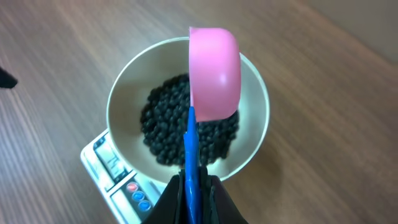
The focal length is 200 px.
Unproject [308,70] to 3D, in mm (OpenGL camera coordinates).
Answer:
(186, 69, -333)

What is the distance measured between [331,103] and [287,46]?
0.397 ft

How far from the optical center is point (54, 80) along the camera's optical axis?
346 mm

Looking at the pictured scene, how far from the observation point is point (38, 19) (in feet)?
1.307

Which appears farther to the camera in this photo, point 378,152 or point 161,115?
point 378,152

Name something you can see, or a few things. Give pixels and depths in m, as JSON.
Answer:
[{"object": "white bowl", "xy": [121, 102], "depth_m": 0.230}, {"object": "pink scoop", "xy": [214, 71], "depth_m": 0.129}, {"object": "black beans", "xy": [165, 121], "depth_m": 0.253}]

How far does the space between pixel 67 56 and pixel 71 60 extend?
11 mm

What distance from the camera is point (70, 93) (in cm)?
33.6

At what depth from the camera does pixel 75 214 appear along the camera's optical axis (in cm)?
27.0

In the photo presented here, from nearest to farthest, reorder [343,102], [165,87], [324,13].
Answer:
[165,87], [343,102], [324,13]

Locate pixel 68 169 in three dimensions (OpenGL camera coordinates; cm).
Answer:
(-18.7, -8.4, -29.2)

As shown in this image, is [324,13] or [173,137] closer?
[173,137]

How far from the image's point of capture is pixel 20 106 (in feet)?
1.087

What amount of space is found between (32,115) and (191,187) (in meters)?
0.363

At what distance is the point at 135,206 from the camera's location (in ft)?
0.830

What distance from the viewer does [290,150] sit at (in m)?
0.288

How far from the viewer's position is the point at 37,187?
284mm

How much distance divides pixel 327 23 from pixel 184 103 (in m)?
0.316
